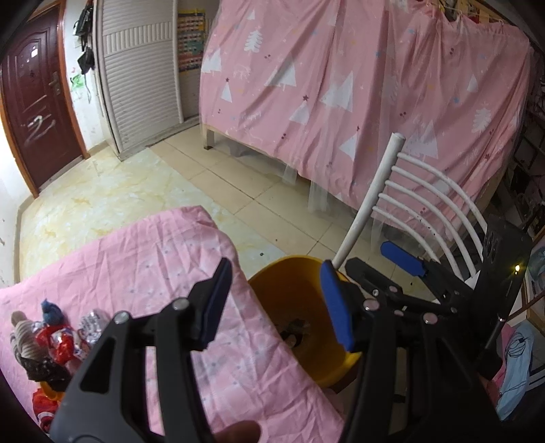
Input: which is nearer, the surface at x=154, y=97 or the surface at x=134, y=92
Output: surface at x=134, y=92
Input: Are the camera and the surface at x=227, y=174 separated by more than 0.7 metres?
Output: yes
Input: Estimate the real-world distance between the surface at x=208, y=64 and the surface at x=227, y=174. I need it in m. Leave out the unit.
Output: 0.89
Input: Could you estimate how far the surface at x=208, y=64 is from the camera, in m? Leave out the unit.
Output: 1.19
Input: For my depth test, please say which of the surface at x=236, y=162 and the surface at x=312, y=144 is the farther object.
Output: surface at x=236, y=162
